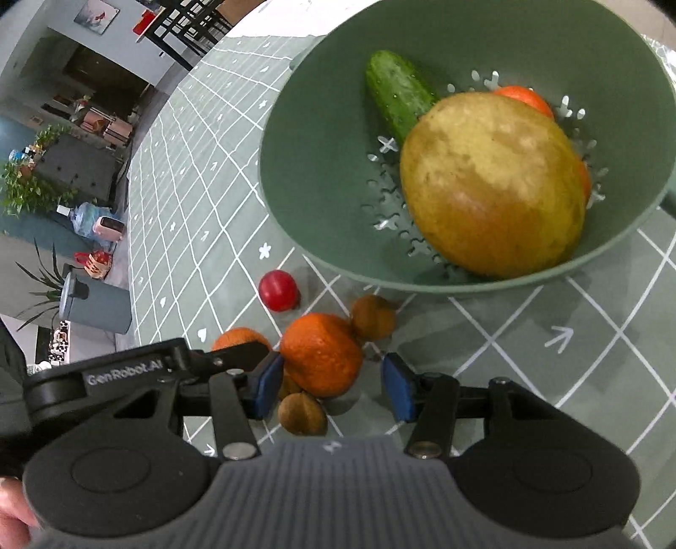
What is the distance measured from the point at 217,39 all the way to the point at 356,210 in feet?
10.838

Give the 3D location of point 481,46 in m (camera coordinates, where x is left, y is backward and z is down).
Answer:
(-0.096, -0.145, -0.155)

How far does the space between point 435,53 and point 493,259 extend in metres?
0.170

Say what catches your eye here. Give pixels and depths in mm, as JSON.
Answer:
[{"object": "cucumber", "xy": [397, 93], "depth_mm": 149}, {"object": "red fruit", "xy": [278, 291], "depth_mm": 202}, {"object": "green bowl", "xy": [295, 139], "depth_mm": 163}, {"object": "small brown fruits", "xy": [302, 412], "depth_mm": 167}, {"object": "large yellow fruit", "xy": [489, 181], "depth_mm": 72}]

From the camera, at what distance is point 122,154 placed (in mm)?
3081

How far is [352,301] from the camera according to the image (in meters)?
0.190

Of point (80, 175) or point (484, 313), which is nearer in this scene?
point (484, 313)

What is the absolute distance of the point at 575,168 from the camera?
68mm

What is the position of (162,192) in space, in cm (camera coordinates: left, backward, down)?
(28.7, -45.5, -15.4)

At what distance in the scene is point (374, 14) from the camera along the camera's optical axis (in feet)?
0.473

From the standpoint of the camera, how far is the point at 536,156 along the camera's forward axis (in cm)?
6.5

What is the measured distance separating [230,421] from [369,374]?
11.3 centimetres

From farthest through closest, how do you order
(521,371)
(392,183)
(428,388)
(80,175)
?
(80,175), (392,183), (521,371), (428,388)

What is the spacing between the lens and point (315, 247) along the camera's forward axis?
11.9 cm

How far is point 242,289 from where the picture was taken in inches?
9.95

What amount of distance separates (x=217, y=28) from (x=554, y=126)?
3581mm

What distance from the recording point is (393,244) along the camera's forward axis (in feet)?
0.572

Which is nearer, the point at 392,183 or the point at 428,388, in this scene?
the point at 428,388
